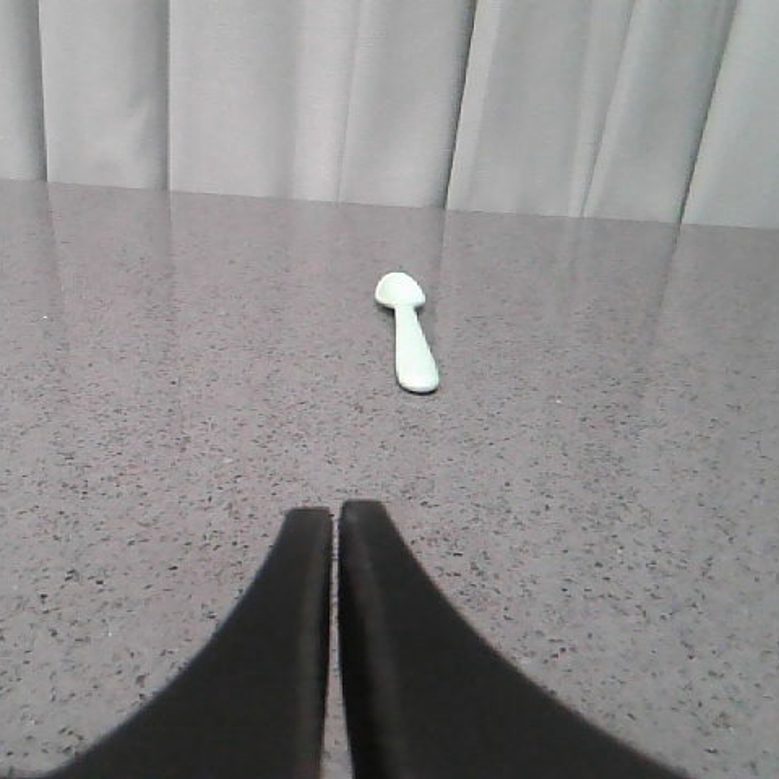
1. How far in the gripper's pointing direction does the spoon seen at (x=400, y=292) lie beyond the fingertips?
40.1 centimetres.
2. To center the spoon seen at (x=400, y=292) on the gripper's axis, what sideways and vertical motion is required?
Right by 5.3 centimetres and down by 8.3 centimetres.
